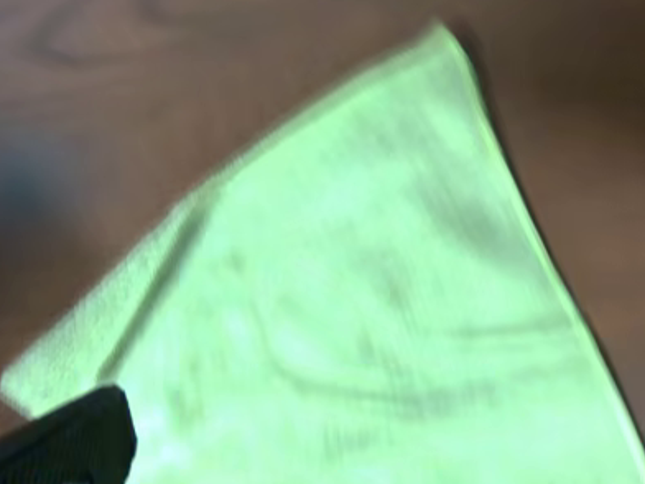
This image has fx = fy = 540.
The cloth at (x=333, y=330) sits 17.7 centimeters from the gripper's fingertips.
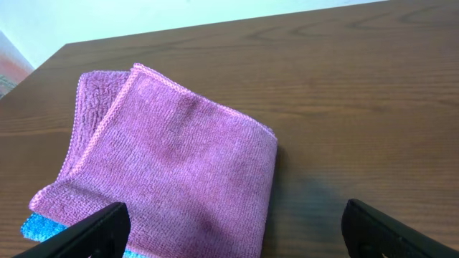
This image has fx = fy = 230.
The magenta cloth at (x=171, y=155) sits 9.1 centimeters from the gripper's fingertips.
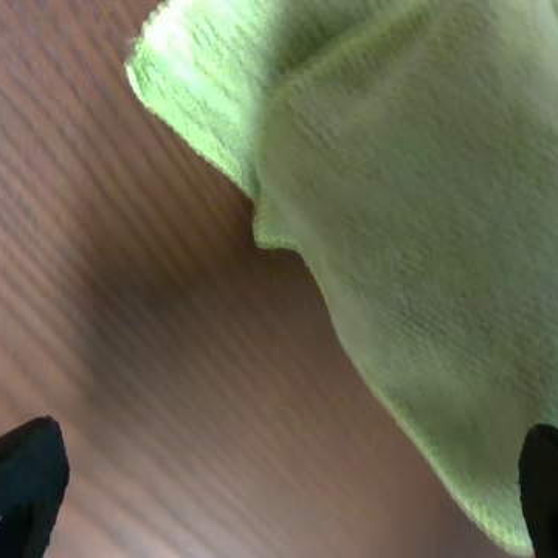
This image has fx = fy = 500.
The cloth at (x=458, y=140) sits 7.6 centimeters from the gripper's fingertips.
